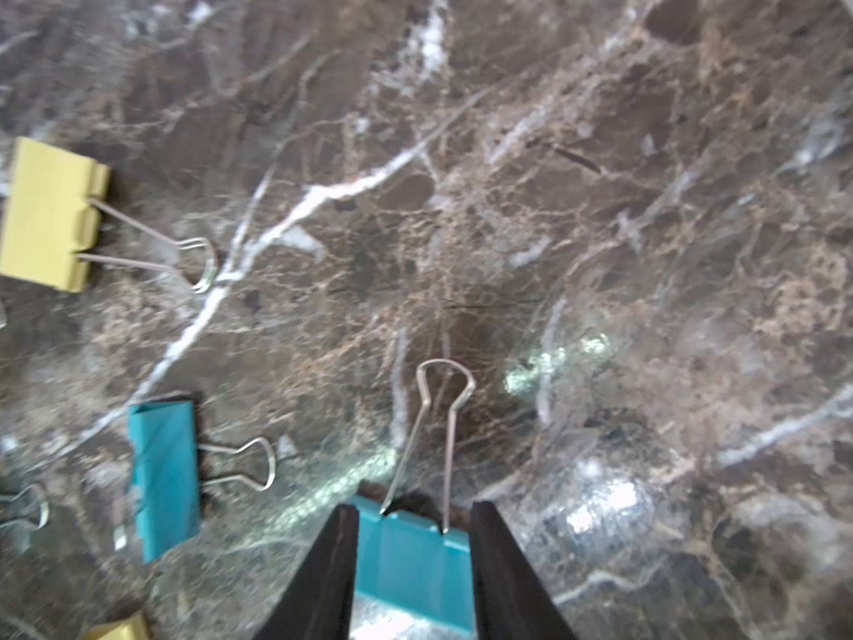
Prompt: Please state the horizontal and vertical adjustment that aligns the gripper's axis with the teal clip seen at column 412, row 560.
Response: 1 mm right and 36 mm down

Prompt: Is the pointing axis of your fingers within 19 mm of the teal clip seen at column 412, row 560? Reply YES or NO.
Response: NO

